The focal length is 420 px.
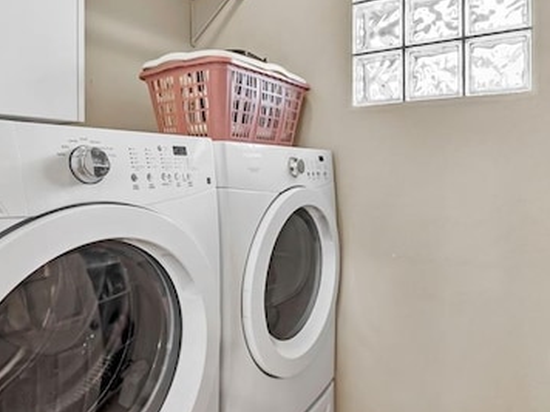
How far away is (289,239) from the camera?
133cm

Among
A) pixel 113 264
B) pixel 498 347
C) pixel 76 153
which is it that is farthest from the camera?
pixel 498 347

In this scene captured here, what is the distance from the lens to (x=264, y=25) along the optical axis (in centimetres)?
165

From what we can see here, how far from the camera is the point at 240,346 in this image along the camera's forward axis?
106 centimetres

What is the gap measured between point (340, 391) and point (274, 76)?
45.6 inches

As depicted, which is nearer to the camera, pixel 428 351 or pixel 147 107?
pixel 428 351

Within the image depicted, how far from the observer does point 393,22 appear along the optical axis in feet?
4.62

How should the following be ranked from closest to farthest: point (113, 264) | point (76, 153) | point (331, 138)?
point (76, 153) → point (113, 264) → point (331, 138)

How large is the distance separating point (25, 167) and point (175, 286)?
0.39 meters

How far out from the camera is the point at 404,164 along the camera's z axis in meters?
1.41

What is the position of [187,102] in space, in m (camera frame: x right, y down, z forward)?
(-0.26, -0.32, 1.24)

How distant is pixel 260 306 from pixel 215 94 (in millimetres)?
594

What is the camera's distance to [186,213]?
2.95 feet

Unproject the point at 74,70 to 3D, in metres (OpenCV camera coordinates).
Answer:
(-0.52, -0.35, 1.06)

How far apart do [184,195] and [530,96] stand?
104cm

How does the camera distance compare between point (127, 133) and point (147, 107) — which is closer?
point (127, 133)

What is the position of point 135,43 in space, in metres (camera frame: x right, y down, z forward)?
(-0.56, -0.65, 1.62)

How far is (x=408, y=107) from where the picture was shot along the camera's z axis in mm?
1389

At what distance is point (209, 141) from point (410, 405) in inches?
44.6

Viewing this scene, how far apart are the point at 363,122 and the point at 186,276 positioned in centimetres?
88

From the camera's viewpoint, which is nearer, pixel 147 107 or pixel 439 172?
pixel 439 172

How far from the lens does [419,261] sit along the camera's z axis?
55.6 inches

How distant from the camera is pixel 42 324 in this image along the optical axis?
767 millimetres
